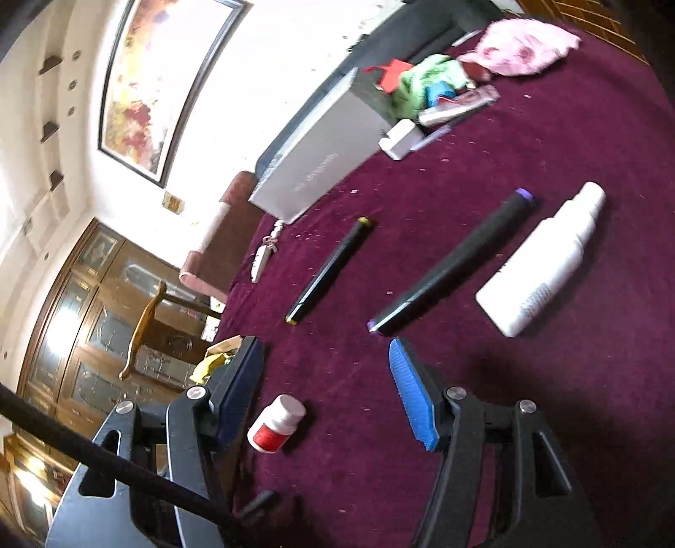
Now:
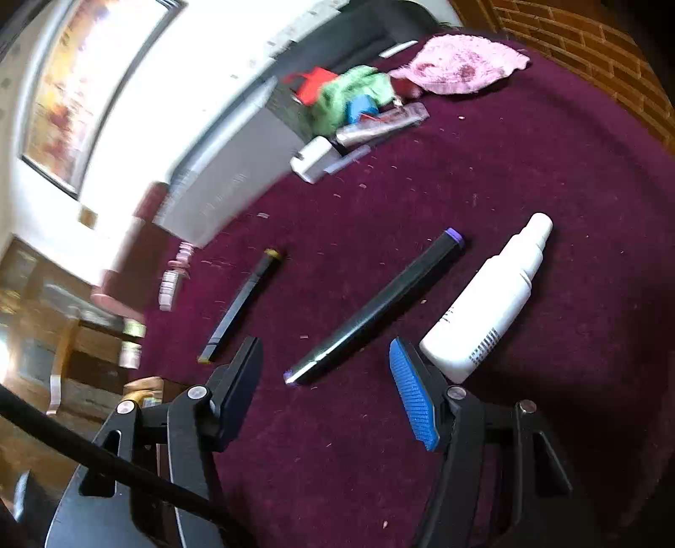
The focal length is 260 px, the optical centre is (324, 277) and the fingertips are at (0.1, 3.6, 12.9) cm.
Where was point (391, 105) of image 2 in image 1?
[465, 88]
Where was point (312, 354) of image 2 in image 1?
[393, 306]
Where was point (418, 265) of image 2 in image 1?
[490, 225]
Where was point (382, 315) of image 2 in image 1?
[457, 270]
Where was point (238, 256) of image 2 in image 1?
[329, 228]
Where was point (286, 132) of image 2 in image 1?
[373, 116]
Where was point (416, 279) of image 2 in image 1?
[489, 237]
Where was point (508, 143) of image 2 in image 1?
[570, 116]
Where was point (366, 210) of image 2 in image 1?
[449, 181]
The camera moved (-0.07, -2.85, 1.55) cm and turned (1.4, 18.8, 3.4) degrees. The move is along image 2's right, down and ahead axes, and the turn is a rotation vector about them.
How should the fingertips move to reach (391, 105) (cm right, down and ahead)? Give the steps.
In image 1: (465, 88)
Lens distortion: too large to triangulate
Depth by eye: about 24.1 cm
Right of the camera: about 7.6 cm
Down from the camera: about -19.5 cm
Offset = (right, down, depth) - fingertips = (7.6, -19.5, 24.1) - (0.1, 3.6, 12.9) = (7.5, -23.1, 11.2) cm
Is that point where the fingertips would close? no
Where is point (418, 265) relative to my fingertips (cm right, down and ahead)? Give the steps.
In image 1: (490, 225)
Lens distortion: too large to triangulate
Depth by eye: about 14.3 cm
Right of the camera: about 5.4 cm
Down from the camera: about -0.7 cm
Offset = (right, down, depth) - fingertips = (5.4, -0.7, 14.3) - (0.1, 3.6, 12.9) = (5.3, -4.3, 1.4) cm
Is that point where the fingertips would close? no
